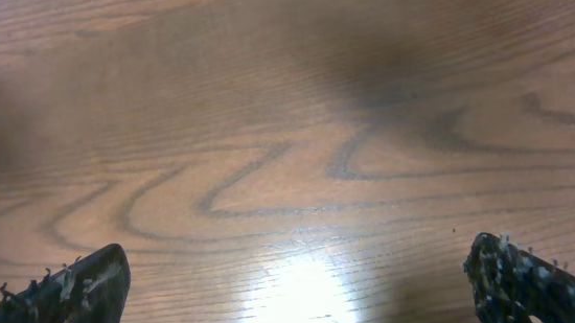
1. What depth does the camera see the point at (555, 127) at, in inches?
10.9 in
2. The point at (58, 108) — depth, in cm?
39.7 cm
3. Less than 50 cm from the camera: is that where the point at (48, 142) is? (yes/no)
yes
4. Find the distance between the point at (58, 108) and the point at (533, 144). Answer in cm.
49.3 cm
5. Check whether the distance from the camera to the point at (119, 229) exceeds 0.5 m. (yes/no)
no
